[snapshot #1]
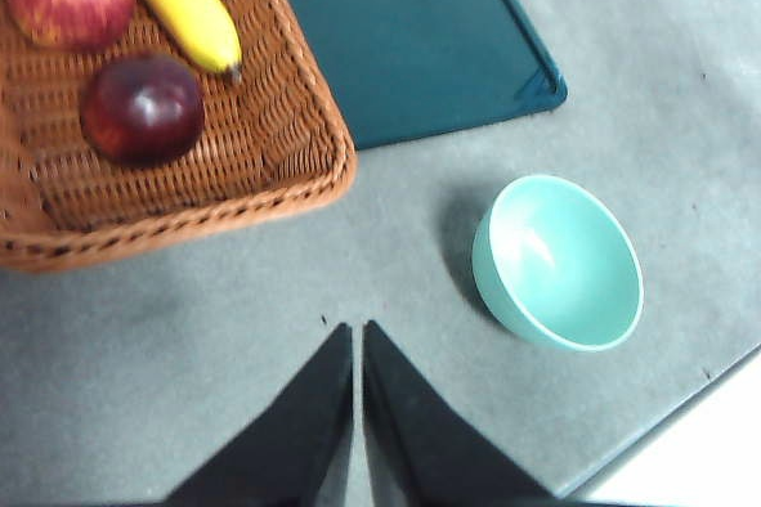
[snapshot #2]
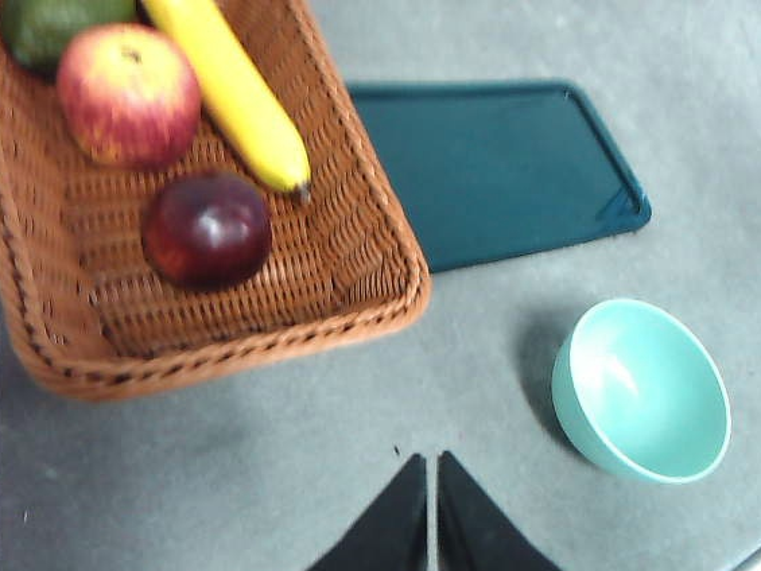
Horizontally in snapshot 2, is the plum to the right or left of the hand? Left.
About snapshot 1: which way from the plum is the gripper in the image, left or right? Right.
